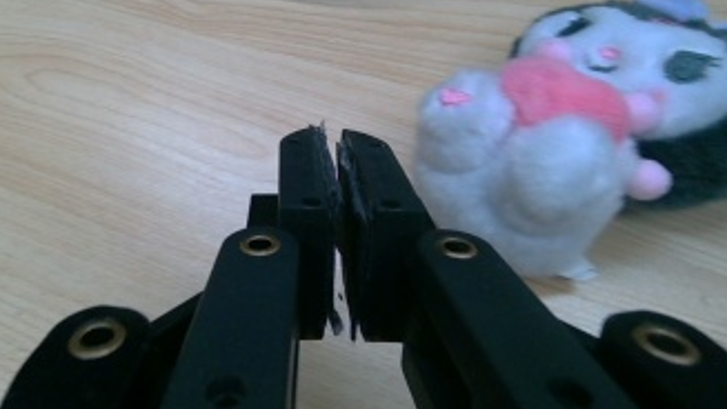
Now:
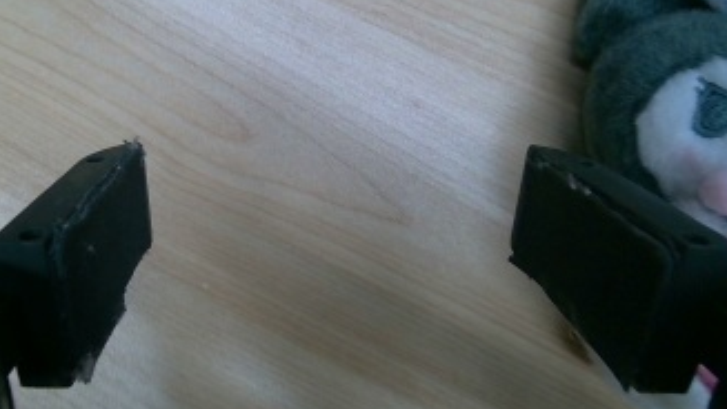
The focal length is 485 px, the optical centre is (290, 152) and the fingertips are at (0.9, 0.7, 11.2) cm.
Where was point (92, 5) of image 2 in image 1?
[142, 85]
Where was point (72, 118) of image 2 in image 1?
[125, 157]
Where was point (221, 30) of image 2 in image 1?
[240, 89]
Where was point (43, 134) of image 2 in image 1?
[102, 169]
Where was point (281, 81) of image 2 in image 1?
[289, 115]
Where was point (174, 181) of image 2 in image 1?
[212, 191]
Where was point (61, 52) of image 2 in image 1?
[119, 115]
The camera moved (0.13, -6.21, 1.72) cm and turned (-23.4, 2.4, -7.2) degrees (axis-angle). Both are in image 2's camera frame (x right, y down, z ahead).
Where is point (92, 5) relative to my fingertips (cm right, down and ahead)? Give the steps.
Same point in image 1: (142, 85)
Lens distortion: small
Corrected for the turn = (142, 85) rotated by (23.4, -2.4, 7.2) degrees = (117, -170)
Disparity in y = -170 - 5 = -175 px
Pixels from centre = -170 - 152 = -322 px
Depth = (focal length * move down - pixels from centre * move ahead) / disparity = (485 * (-6.21) - (-322) * 1.72) / (-175) = (-3011.85 - (-553.84)) / (-175) = -2458.01 / (-175) = 14.0 cm
Right of the camera = (x - centre x) * depth / focal length = (92 - 290) * 14.0 / 485 = -5.7 cm
Down from the camera = (y - centre y) * depth / focal length = (5 - 152) * 14.0 / 485 = -4.2 cm
From the fingertips = (right, down, depth) - fingertips = (-5.7, -4.2, 14.0) - (0.9, 0.7, 11.2) = (-6.6, -4.9, 2.8) cm
Is that point where the fingertips would close? no
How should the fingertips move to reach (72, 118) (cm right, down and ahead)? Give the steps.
Same point in image 1: (125, 157)
Lens distortion: small
Corrected for the turn = (125, 157) rotated by (23.4, -2.4, 7.2) degrees = (99, -79)
Disparity in y = -79 - 118 = -197 px
Pixels from centre = -79 - 152 = -231 px
Depth = (focal length * move down - pixels from centre * move ahead) / disparity = (485 * (-6.21) - (-231) * 1.72) / (-197) = (-3011.85 - (-397.32)) / (-197) = -2614.53 / (-197) = 13.3 cm
Right of the camera = (x - centre x) * depth / focal length = (72 - 290) * 13.3 / 485 = -6.0 cm
Down from the camera = (y - centre y) * depth / focal length = (118 - 152) * 13.3 / 485 = -0.9 cm
From the fingertips = (right, down, depth) - fingertips = (-6.0, -0.9, 13.3) - (0.9, 0.7, 11.2) = (-6.9, -1.6, 2.1) cm
Is that point where the fingertips would close? no
